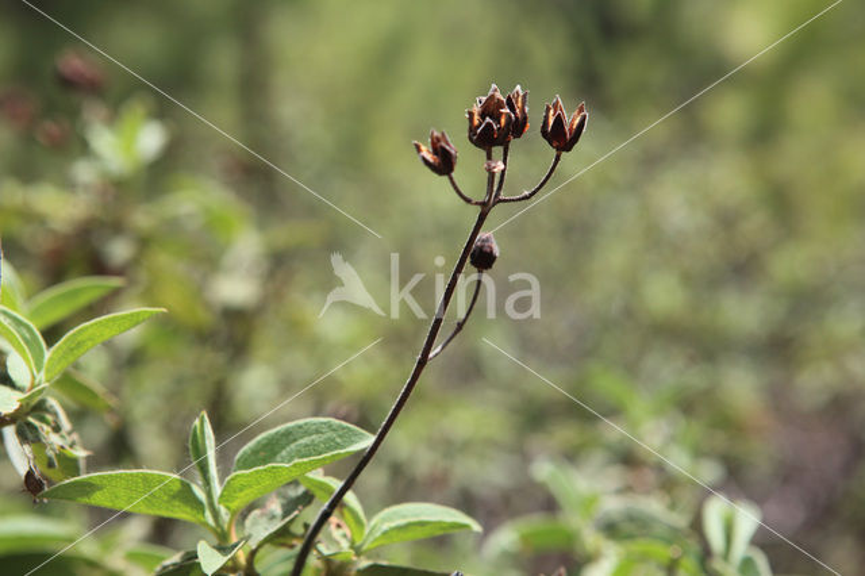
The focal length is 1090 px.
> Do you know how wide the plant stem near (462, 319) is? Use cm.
That'd be about 0.1 cm.
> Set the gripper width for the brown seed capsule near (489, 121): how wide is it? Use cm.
Probably around 0.8 cm.
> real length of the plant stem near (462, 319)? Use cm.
It's 1.6 cm long.
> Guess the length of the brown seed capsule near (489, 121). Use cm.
1.1 cm.
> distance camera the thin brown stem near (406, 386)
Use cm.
Roughly 16.3 cm.
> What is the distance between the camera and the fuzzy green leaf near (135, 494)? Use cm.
That's 16.8 cm.
